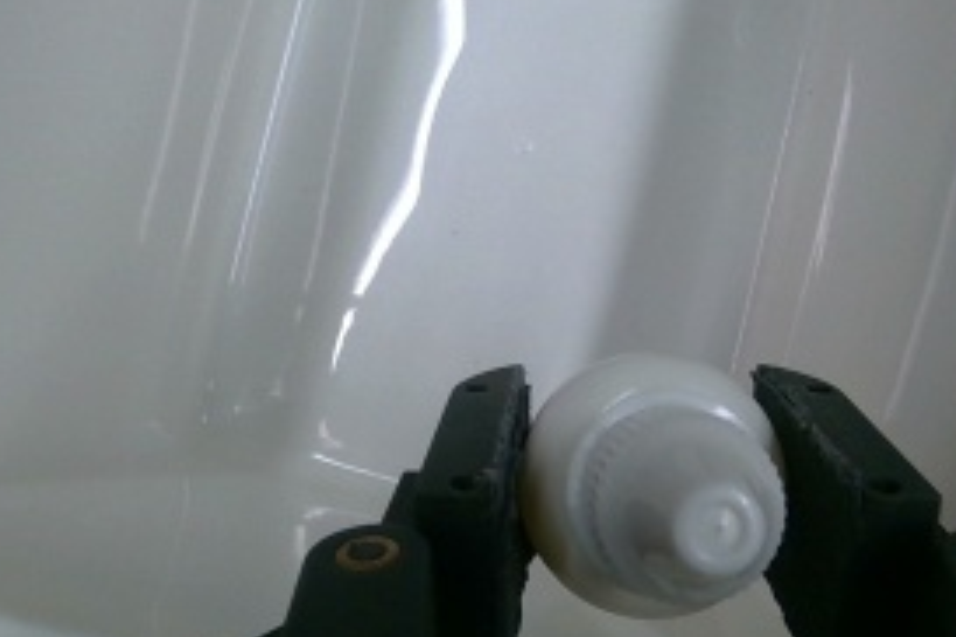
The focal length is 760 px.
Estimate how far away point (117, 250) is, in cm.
22.6
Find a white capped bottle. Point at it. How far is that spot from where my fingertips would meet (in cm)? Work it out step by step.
Where the fingertips would meet: pixel (639, 429), depth ≈ 11.4 cm
White capped bottle: pixel (649, 484), depth ≈ 8.3 cm
Forward = object depth − fingertip depth = 8.3 − 11.4 = -3.1 cm
Right of the fingertips ≈ -0.1 cm
Down from the fingertips ≈ 0.4 cm
Total distance = √(forward² + right² + down²) = √((-3.1)² + (-0.1)² + 0.4²) = 3.1 cm
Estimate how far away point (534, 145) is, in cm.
22.3
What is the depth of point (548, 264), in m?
0.223
